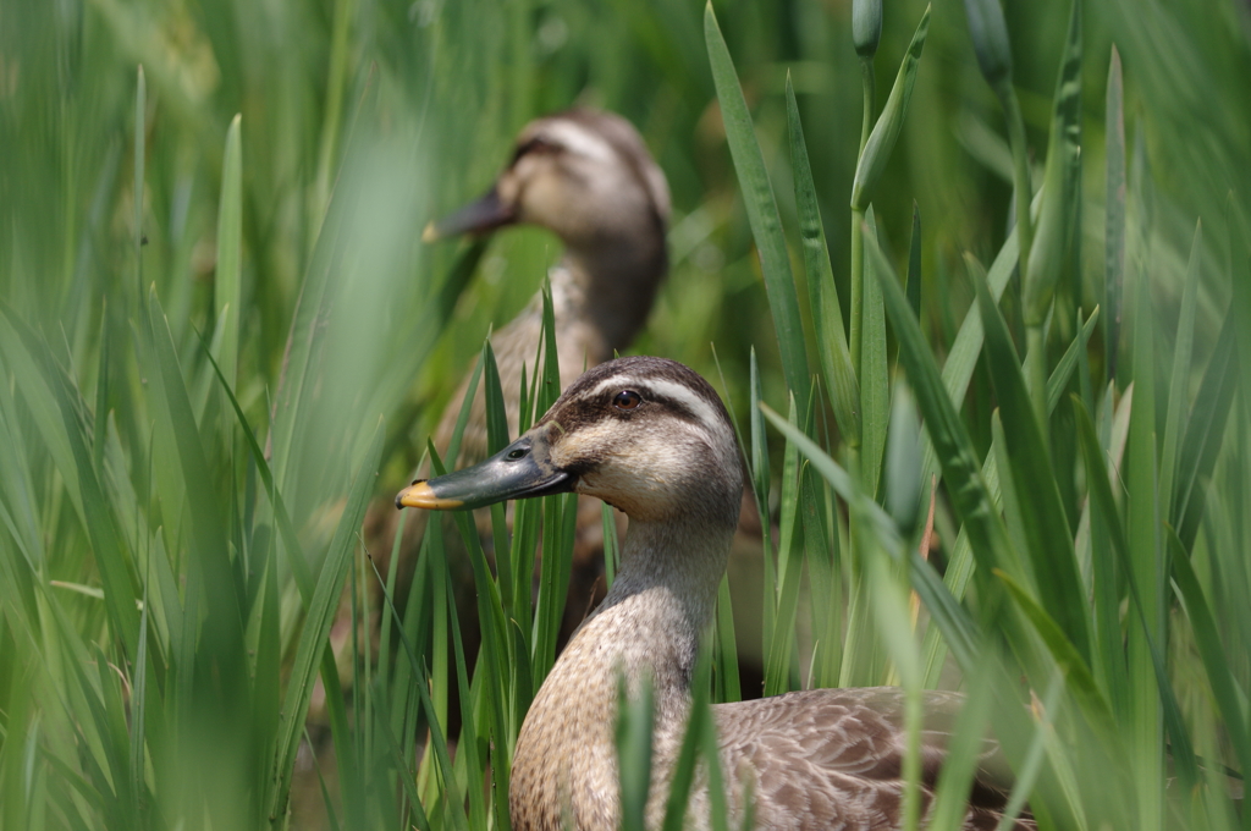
**Question:** Along the viewing direction, how far away is the blurred duck in background at pixel x=589, y=304? Answer in a sentence.
**Answer:** I'd say 0.648 m.

